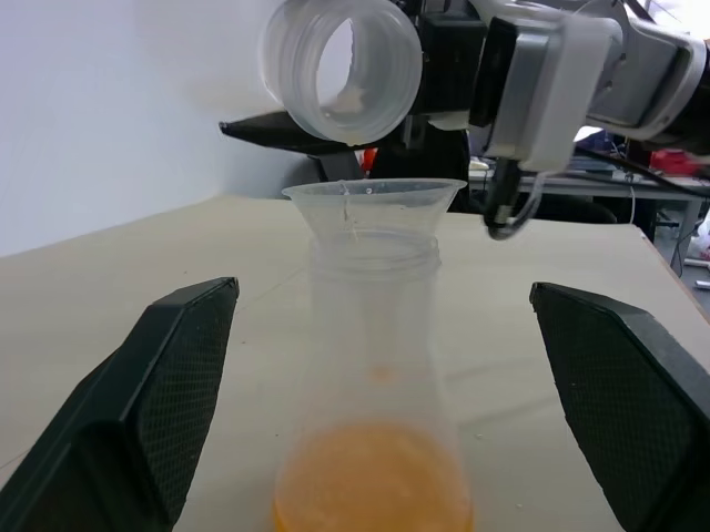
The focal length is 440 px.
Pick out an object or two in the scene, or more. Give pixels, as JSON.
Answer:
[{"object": "funnel", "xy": [373, 200]}, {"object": "bottle", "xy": [376, 378]}]

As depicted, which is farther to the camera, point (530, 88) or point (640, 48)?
point (640, 48)

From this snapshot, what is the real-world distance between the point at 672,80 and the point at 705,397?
25.2 cm

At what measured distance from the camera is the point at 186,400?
2.76 inches

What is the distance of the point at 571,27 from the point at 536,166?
1.77 inches

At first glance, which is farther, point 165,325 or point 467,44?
point 467,44

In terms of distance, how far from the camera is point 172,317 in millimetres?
70

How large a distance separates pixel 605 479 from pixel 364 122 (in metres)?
0.137

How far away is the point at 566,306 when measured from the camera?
89 mm

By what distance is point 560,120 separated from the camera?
0.145 m

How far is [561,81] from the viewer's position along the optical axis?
139 mm

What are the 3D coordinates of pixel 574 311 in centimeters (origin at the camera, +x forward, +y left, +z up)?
(8.5, -4.3, -0.9)

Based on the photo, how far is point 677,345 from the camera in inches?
2.63

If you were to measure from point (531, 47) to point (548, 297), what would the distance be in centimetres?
9.0

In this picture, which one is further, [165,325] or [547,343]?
[547,343]

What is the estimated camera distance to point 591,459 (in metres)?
0.077

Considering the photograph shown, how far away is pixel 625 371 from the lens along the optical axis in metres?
0.069

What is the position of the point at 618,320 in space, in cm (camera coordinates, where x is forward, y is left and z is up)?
(7.2, -4.4, -0.9)
